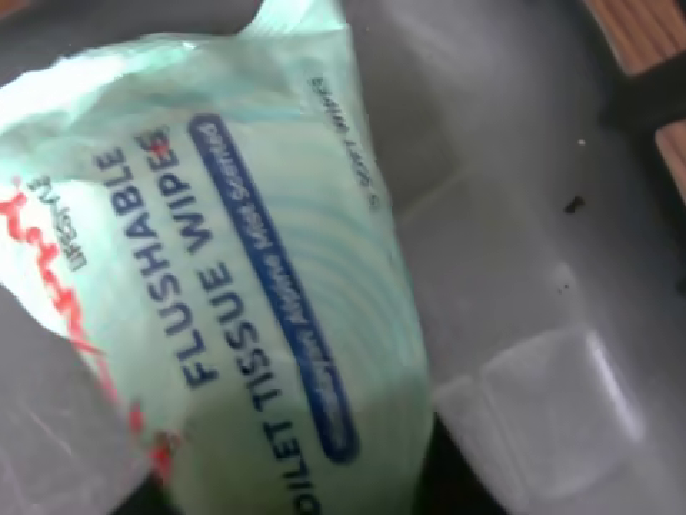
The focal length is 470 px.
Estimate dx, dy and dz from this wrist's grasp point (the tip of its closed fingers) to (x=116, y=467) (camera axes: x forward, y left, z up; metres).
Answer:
(0.003, 0.040, -0.012)

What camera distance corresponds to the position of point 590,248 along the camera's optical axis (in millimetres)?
98

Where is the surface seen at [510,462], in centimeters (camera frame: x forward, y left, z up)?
(10.1, -3.5, -4.4)

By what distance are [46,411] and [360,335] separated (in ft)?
0.26

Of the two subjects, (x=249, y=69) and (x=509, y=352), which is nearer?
(x=249, y=69)

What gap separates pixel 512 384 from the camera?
0.331 ft

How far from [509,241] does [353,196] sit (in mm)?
48

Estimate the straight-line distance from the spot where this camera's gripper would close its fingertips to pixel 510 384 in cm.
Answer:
4.6

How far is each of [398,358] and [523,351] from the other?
0.05m

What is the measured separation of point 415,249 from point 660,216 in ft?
0.15

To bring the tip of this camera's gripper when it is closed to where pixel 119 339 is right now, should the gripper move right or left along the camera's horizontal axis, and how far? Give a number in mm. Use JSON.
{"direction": "left", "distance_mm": 18}

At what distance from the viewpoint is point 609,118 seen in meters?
0.09

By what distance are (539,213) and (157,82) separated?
3.05 inches

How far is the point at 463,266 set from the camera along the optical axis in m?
0.10

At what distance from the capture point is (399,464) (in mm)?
61

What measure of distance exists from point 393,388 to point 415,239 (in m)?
0.04

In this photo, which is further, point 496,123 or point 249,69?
point 496,123

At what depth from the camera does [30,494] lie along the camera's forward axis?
9.7cm

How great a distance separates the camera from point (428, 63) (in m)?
0.10

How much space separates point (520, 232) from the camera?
0.10 metres

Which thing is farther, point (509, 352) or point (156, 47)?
point (509, 352)

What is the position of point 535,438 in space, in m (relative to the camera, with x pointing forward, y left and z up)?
(0.101, -0.040, -0.038)

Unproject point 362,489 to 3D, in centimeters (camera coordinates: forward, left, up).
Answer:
(6.1, -0.2, -3.0)

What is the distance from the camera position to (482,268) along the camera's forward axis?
3.93 inches
